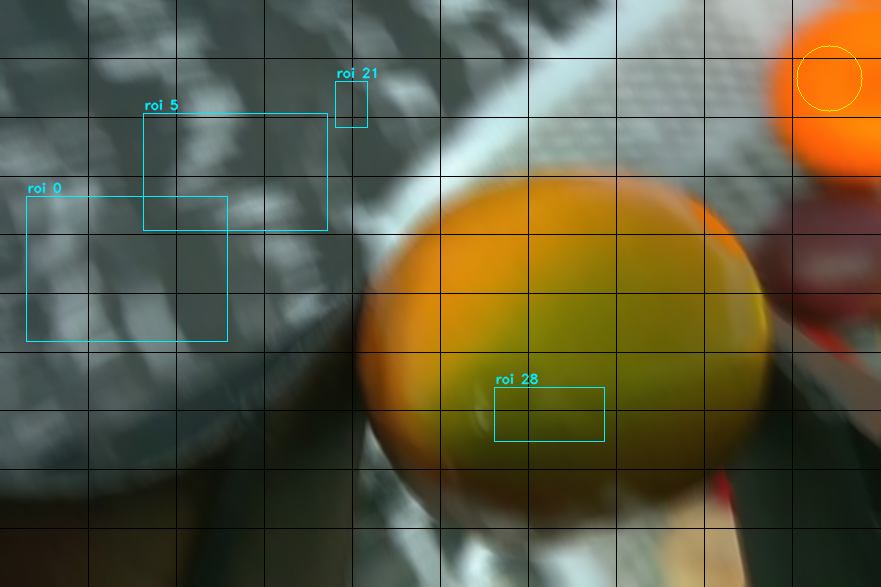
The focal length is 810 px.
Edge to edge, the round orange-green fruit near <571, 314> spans 5.5 centimeters.
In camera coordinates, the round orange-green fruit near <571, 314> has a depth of 9.8 centimeters.
